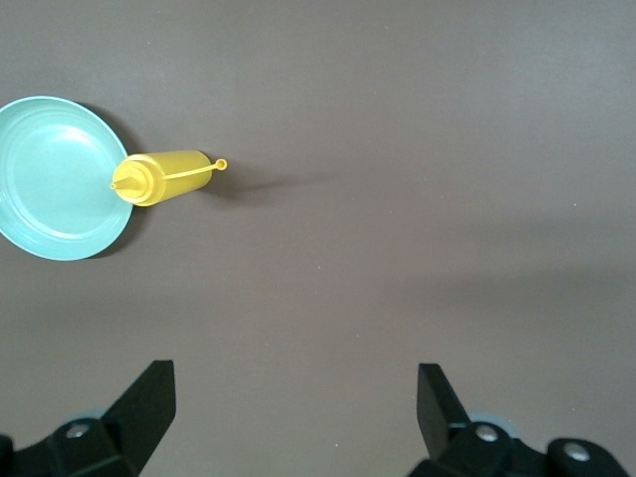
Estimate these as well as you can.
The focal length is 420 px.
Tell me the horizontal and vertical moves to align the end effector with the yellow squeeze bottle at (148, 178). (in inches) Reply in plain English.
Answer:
To point right at the yellow squeeze bottle at (148, 178), I need to shift 6 inches left and 3 inches up.
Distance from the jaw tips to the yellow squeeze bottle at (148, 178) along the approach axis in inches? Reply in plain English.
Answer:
The fingertips would draw even with the yellow squeeze bottle at (148, 178) after a forward move of 9 inches.
